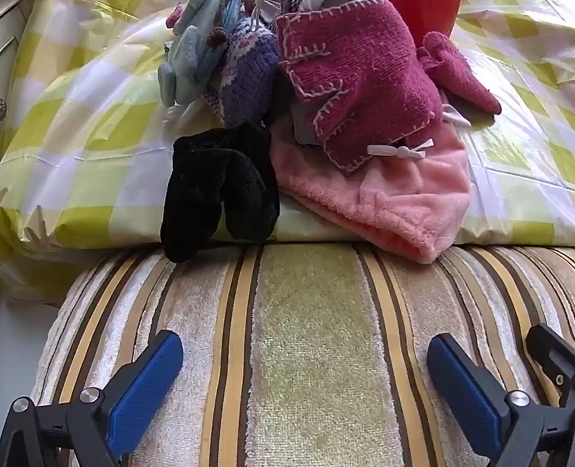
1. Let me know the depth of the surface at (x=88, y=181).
18.8 cm
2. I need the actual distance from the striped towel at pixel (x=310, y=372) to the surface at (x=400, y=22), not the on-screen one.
19.7 cm
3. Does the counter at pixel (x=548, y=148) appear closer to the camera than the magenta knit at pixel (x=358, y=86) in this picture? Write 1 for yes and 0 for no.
0
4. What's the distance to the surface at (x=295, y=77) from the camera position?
13.7 cm
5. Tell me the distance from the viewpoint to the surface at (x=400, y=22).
13.7 cm
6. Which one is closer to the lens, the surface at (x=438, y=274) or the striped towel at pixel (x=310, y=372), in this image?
The striped towel at pixel (x=310, y=372)
